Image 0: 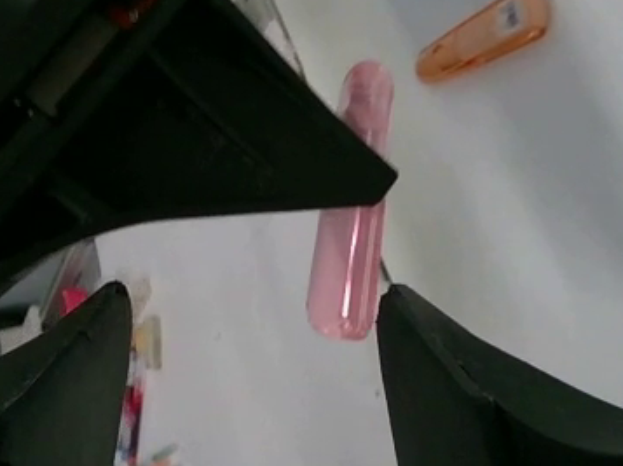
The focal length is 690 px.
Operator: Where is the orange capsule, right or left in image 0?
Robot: Right.
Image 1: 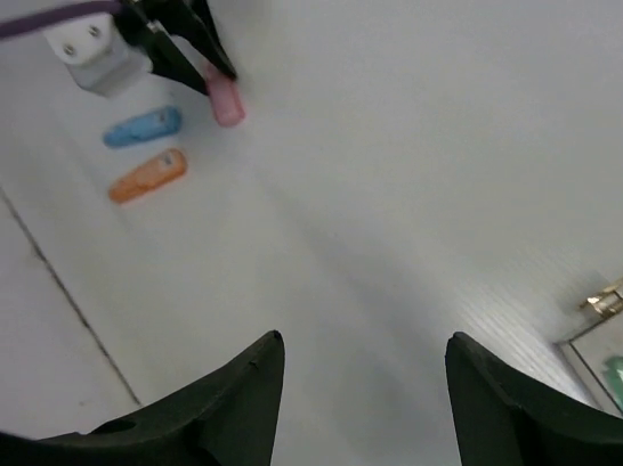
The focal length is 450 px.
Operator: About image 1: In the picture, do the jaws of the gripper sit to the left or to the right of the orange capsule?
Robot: Right.
